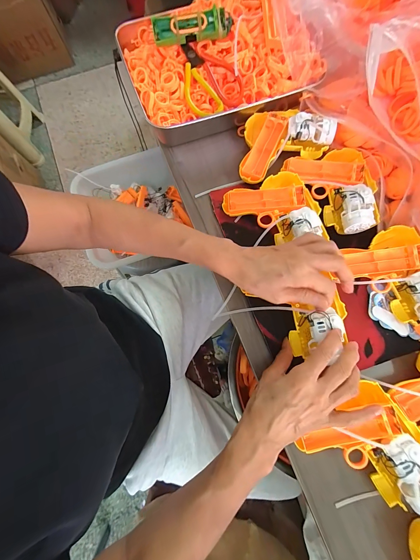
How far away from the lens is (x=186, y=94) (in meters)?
0.379

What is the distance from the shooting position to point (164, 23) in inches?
13.75

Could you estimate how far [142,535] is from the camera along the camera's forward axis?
0.261 metres

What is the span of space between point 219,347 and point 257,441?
754 millimetres

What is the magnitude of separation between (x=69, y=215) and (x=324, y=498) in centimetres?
44.3

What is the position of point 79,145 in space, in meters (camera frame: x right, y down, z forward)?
(-0.674, -0.699, 1.233)

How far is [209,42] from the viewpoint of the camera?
372 mm

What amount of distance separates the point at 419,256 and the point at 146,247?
0.363 m

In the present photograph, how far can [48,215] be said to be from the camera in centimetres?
24.0

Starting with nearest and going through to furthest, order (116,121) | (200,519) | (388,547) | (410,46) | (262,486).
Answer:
(200,519)
(388,547)
(410,46)
(262,486)
(116,121)

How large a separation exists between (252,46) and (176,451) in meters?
0.672

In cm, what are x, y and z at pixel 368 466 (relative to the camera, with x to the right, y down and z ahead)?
(18.9, 22.1, 28.2)

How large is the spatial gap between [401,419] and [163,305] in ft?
1.184

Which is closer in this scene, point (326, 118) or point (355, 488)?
point (355, 488)

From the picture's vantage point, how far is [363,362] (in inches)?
12.78

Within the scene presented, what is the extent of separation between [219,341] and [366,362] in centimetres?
70.3

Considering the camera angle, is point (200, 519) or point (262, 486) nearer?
point (200, 519)

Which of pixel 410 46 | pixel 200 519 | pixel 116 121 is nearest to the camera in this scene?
pixel 200 519

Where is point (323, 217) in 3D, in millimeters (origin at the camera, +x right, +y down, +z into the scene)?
(172, -95, 363)

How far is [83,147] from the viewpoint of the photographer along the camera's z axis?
1237 mm

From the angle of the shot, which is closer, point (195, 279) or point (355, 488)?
point (355, 488)

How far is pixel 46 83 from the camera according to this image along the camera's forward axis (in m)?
1.327

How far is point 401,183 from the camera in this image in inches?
14.31
